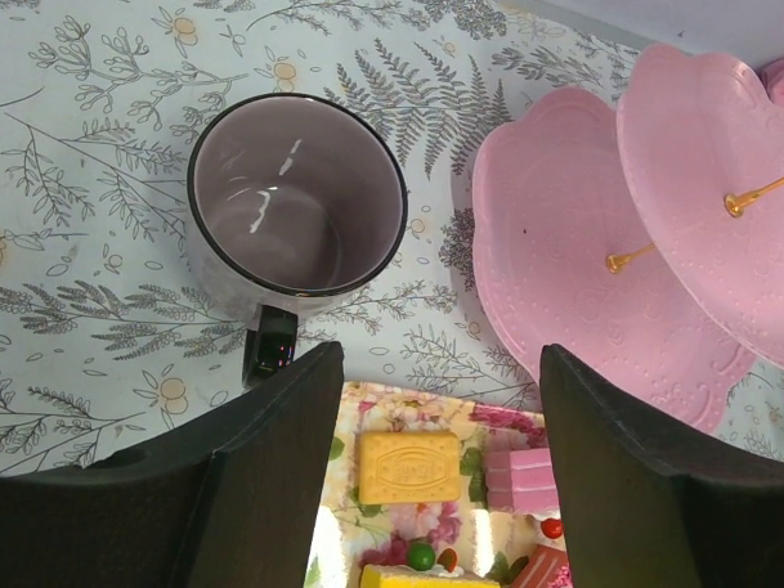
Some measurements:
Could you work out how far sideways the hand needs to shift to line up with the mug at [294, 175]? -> 8.1 centimetres to the left.
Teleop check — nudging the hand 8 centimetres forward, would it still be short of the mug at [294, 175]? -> Yep.
